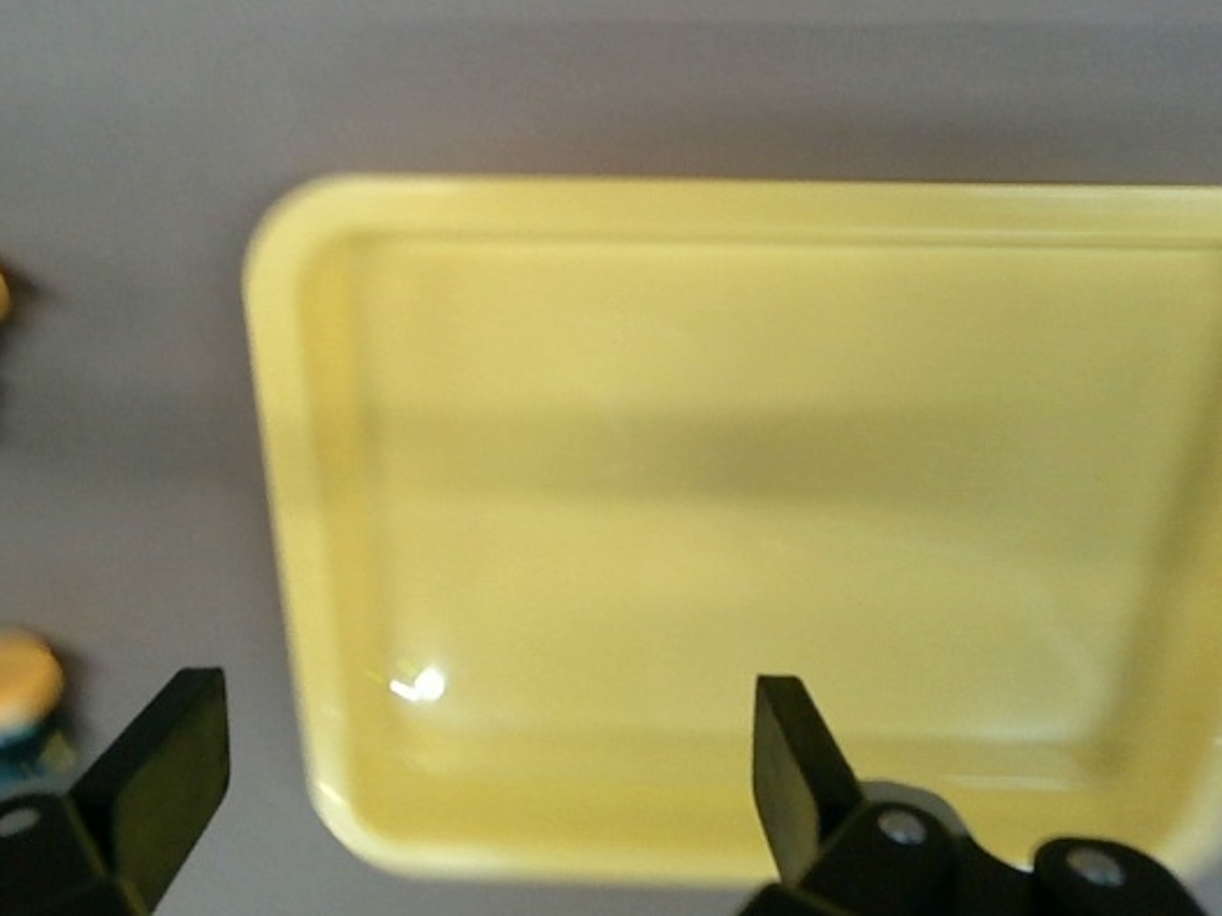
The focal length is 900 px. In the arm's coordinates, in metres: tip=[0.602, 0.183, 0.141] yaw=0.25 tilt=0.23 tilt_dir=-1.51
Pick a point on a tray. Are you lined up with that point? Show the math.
Tray: pixel (787, 504)
Going straight down, the gripper lands at: (541, 401)
Gap right in the image ≈ 0.084 m
Gap up in the image ≈ -0.039 m
Image right, in the arm's axes = (cos(yaw), sin(yaw)) = (cos(0.25), sin(0.25)) = (0.969, 0.247)
Image up, in the arm's axes = (-sin(yaw), cos(yaw)) = (-0.247, 0.969)
Move = gap right · image right + gap up · image up = 0.084 · (0.969, 0.247) + (-0.039) · (-0.247, 0.969) = (0.091, -0.017) m
Target = tip + move = (0.602, 0.183) + (0.091, -0.017) = (0.693, 0.166) m
Length of the move = √(0.091² + (-0.017)²) = 0.093 m
Lined up (within 0.02 m)? 0.093 ≥ 0.02, so no
